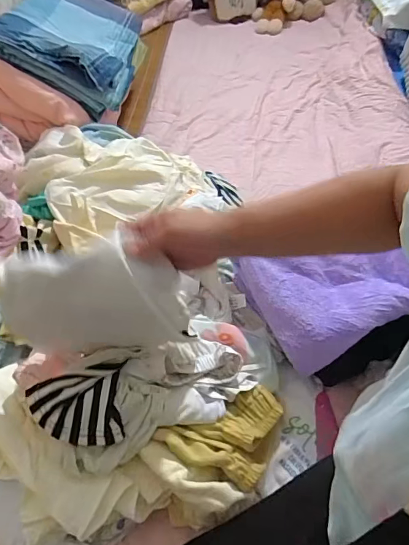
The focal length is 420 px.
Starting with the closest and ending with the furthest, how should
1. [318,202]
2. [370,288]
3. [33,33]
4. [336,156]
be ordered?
[318,202] < [370,288] < [33,33] < [336,156]

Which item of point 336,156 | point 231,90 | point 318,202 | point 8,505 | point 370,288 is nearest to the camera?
point 318,202

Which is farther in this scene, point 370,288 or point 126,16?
point 126,16

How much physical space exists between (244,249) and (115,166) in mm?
391

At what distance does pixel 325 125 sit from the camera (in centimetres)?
109.5

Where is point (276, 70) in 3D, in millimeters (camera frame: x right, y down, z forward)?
(221, -628, 1279)

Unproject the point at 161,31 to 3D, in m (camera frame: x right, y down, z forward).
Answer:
(-0.148, -0.833, 1.408)

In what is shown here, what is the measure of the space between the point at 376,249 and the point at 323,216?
0.069 meters

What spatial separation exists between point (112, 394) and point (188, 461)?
0.390 feet

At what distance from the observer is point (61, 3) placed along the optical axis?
97.4cm

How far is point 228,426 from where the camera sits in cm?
53.6

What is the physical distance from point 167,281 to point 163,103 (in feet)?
2.664

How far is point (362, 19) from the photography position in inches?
54.05

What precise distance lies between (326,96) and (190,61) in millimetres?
426

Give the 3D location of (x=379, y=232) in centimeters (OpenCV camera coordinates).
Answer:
(17.9, -4.3, 43.3)

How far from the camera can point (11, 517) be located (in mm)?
501

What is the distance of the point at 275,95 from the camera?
1198 millimetres

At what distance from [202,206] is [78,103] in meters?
0.374

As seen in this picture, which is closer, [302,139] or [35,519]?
[35,519]

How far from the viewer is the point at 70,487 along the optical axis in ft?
1.594

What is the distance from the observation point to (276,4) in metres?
1.484

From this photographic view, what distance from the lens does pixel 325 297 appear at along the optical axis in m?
0.620

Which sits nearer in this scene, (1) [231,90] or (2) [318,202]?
(2) [318,202]
